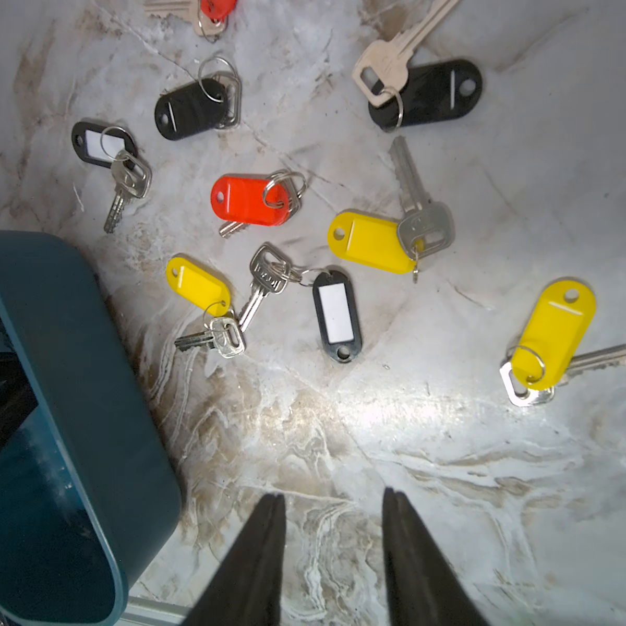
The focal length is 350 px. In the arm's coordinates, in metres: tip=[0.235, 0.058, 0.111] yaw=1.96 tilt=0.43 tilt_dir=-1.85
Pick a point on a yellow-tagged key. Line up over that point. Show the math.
Yellow-tagged key: pixel (566, 305)
Going straight down, the gripper lands at: (400, 375)
Error right in the image ≈ 0.072 m
Error up in the image ≈ 0.041 m
Image right, in the arm's axes = (cos(yaw), sin(yaw)) = (cos(1.96), sin(1.96)) = (-0.379, 0.925)
Image up, in the arm's axes = (-sin(yaw), cos(yaw)) = (-0.925, -0.379)
Move = error right × image right + error up × image up = 0.072 × (-0.379, 0.925) + 0.041 × (-0.925, -0.379) = (-0.065, 0.051) m
Target = tip + move = (0.235, 0.058) + (-0.065, 0.051) = (0.170, 0.109) m
Distance to move = √((-0.065)² + 0.051²) = 0.083 m
Lined up before the move (within 0.02 m)? 0.083 ≥ 0.02, so no
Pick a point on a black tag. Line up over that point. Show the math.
Black tag: pixel (187, 113)
Going straight down, the gripper lands at: (400, 375)
Error right in the image ≈ -0.119 m
Error up in the image ≈ 0.128 m
Image right, in the arm's axes = (cos(yaw), sin(yaw)) = (cos(1.96), sin(1.96)) = (-0.379, 0.925)
Image up, in the arm's axes = (-sin(yaw), cos(yaw)) = (-0.925, -0.379)
Move = error right × image right + error up × image up = -0.119 × (-0.379, 0.925) + 0.128 × (-0.925, -0.379) = (-0.073, -0.159) m
Target = tip + move = (0.235, 0.058) + (-0.073, -0.159) = (0.162, -0.101) m
Distance to move = √((-0.073)² + (-0.159)²) = 0.175 m
Lined up before the move (within 0.02 m)? 0.175 ≥ 0.02, so no
